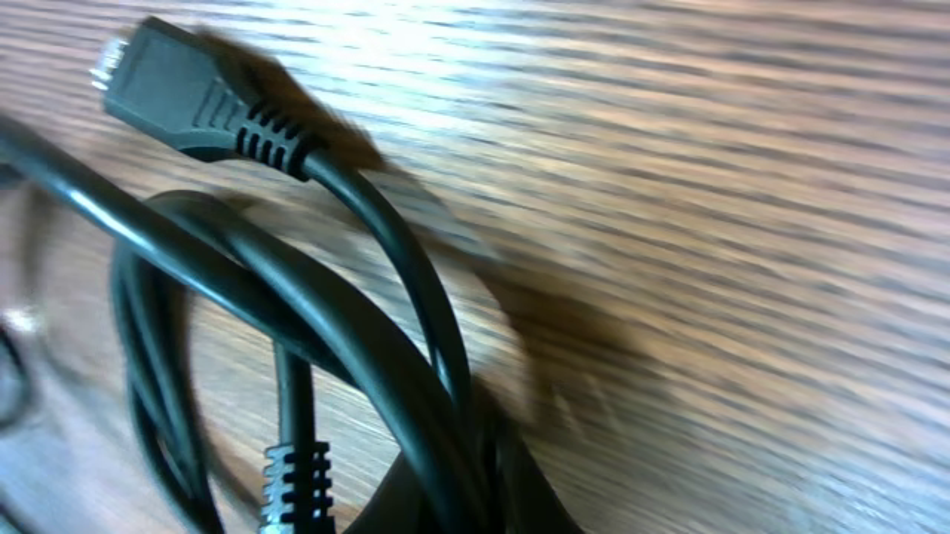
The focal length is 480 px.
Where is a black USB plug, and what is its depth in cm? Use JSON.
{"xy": [183, 94], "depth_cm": 8.9}
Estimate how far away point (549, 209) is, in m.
0.08
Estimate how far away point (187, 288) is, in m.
0.12
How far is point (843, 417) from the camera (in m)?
0.07
